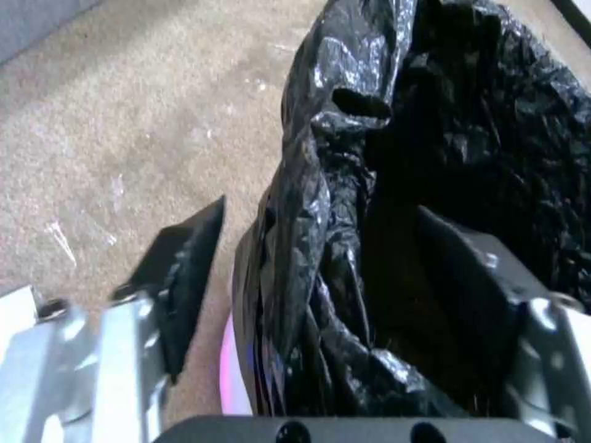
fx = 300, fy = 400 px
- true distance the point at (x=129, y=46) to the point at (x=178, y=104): 8.4 centimetres
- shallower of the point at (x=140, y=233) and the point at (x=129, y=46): the point at (x=140, y=233)
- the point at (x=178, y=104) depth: 38.3 centimetres
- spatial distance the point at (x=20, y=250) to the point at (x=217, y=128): 22.3 centimetres
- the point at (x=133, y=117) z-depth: 35.3 centimetres
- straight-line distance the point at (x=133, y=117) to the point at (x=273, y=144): 17.5 centimetres
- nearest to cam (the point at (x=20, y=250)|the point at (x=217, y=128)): the point at (x=20, y=250)
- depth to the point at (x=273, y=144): 42.1 centimetres
